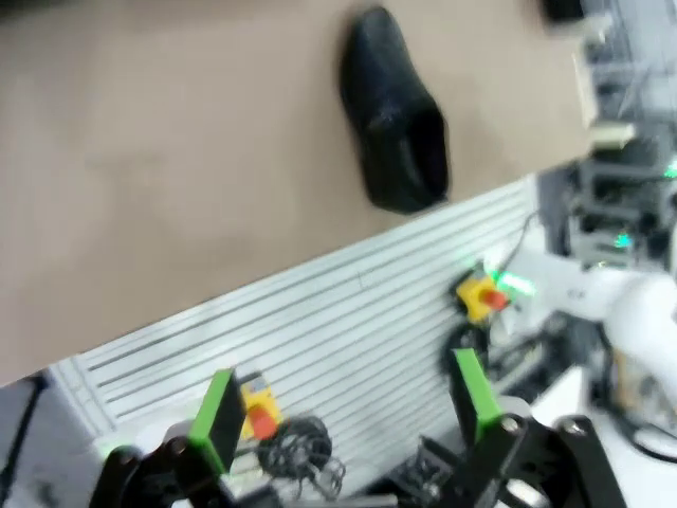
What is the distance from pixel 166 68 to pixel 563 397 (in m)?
1.223

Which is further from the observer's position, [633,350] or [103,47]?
[633,350]

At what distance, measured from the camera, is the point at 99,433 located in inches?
19.41

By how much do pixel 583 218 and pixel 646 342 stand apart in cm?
231.6

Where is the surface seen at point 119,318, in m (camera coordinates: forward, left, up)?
(0.360, 0.238, -0.062)

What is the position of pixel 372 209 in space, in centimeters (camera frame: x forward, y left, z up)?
(48.3, -4.0, 6.5)

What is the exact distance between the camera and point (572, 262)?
717mm

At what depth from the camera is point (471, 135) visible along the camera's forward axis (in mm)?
542

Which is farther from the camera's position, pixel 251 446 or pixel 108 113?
pixel 251 446

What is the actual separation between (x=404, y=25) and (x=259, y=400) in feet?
1.913

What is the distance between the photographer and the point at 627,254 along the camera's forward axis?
6.828 feet

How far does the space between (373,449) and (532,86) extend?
2.667 ft

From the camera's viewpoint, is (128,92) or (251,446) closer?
(128,92)

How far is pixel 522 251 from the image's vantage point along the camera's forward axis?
822 mm

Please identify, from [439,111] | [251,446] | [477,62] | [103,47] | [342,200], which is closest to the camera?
[103,47]

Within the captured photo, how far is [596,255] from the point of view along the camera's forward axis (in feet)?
7.656

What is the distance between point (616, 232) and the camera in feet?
7.162

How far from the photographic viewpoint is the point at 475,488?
0.077 meters

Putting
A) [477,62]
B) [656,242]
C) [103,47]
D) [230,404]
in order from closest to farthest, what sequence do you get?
[230,404]
[103,47]
[477,62]
[656,242]

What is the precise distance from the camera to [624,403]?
6.604 feet

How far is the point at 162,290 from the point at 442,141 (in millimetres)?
350

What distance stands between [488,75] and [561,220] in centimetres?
214.3

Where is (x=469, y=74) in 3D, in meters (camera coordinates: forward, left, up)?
(0.520, -0.196, 0.285)
